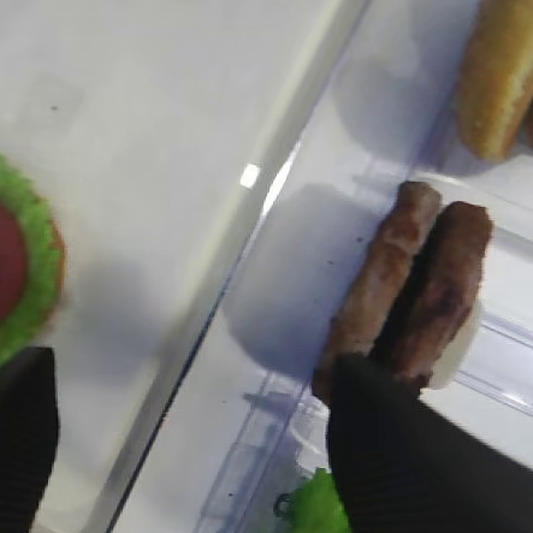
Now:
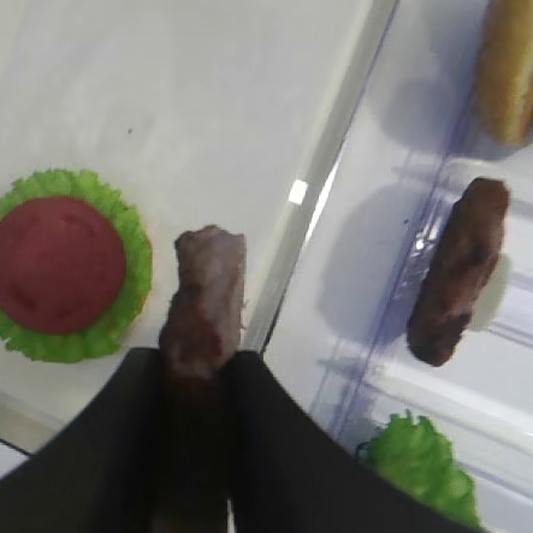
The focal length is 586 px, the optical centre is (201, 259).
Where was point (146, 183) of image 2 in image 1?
[65, 173]
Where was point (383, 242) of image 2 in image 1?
[335, 263]
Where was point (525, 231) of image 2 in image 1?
[497, 262]
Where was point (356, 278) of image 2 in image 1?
[302, 303]
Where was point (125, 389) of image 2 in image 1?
on the gripper
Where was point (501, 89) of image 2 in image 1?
[484, 91]
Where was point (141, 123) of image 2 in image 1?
[63, 101]
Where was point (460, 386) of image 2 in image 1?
hidden
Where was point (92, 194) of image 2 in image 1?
out of view
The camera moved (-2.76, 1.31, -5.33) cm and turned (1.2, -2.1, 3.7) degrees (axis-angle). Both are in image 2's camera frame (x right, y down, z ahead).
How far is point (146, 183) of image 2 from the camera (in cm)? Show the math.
Match in image 1: (65, 173)
Lens distortion: small
With the camera's turn undone = (65, 173) rotated by (-1.2, 2.1, -3.7) degrees = (83, 194)
Disparity in x = 83 - 146 = -63 px
Pixels from centre = 83 - 201 = -118 px
Depth = (focal length * move right - pixels from centre * move ahead) / disparity = (586 * (-2.76) - (-118) * (-5.33)) / (-63) = (-1617.36 - 628.94) / (-63) = -2246.3 / (-63) = 35.7 cm
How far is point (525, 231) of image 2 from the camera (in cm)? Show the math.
Match in image 1: (497, 262)
Lens distortion: small
With the camera's turn undone = (497, 262) rotated by (-1.2, 2.1, -3.7) degrees = (524, 254)
Disparity in y = 254 - 231 = 23 px
Pixels from centre = 254 - 259 = -5 px
Depth = (focal length * move down - pixels from centre * move ahead) / disparity = (586 * 1.31 - (-5) * (-5.33)) / 23 = (767.66 - 26.65) / 23 = 741.01 / 23 = 32.2 cm
